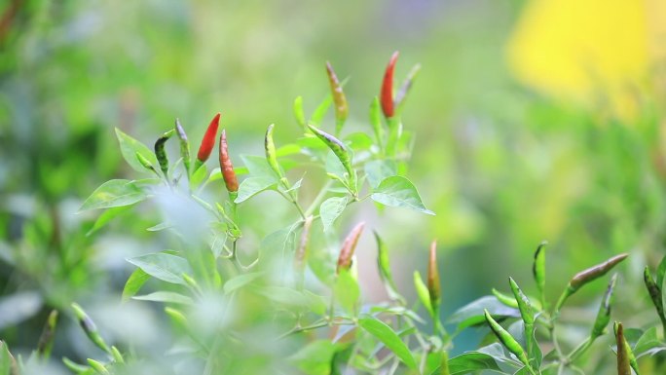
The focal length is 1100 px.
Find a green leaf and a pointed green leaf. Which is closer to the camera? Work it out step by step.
Green leaf: at (477, 312), depth ≈ 65.3 cm
Pointed green leaf: at (399, 194), depth ≈ 59.0 cm
Depths: 59.0 < 65.3
Answer: pointed green leaf
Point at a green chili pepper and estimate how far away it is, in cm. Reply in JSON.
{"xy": [337, 98], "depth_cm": 64.8}
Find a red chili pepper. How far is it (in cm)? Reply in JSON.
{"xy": [388, 88], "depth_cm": 64.7}
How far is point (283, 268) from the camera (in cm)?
60.3
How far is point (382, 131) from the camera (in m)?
0.67
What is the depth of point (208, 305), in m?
0.60
